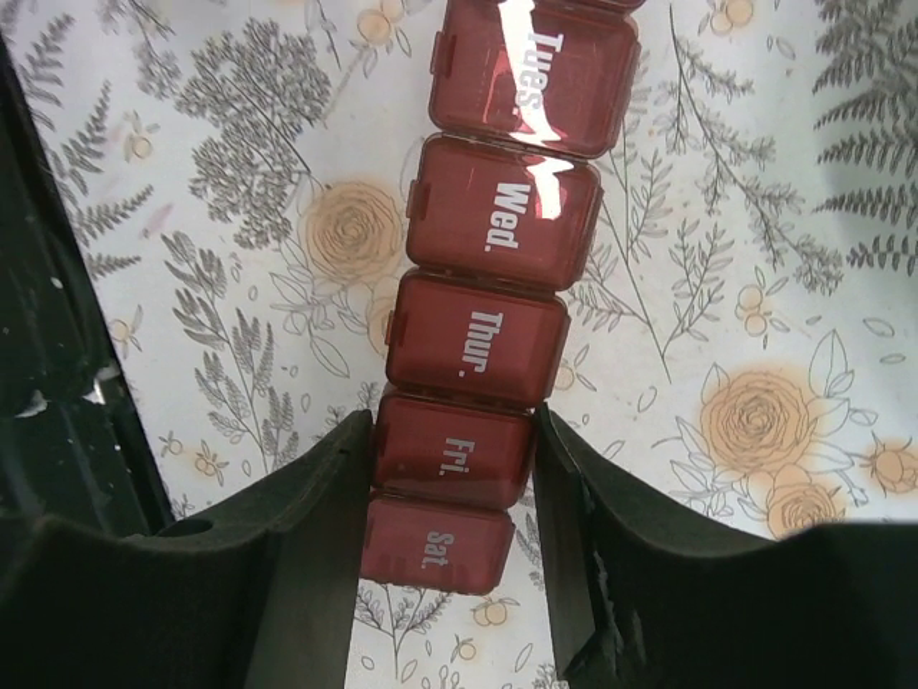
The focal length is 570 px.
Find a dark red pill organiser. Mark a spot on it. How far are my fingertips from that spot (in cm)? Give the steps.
Where the fingertips would meet: at (454, 423), depth ≈ 14.9 cm
Dark red pill organiser: at (498, 214), depth ≈ 11.9 cm
Forward = object depth - fingertip depth = 11.9 - 14.9 = -3.0 cm
Right of the fingertips ≈ 1.0 cm
Down from the fingertips ≈ -4.8 cm
Straight-line distance = √(forward² + right² + down²) = √((-3.0)² + 1.0² + (-4.8)²) = 5.7 cm
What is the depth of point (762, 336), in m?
0.213
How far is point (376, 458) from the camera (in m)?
0.137
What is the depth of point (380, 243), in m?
0.217
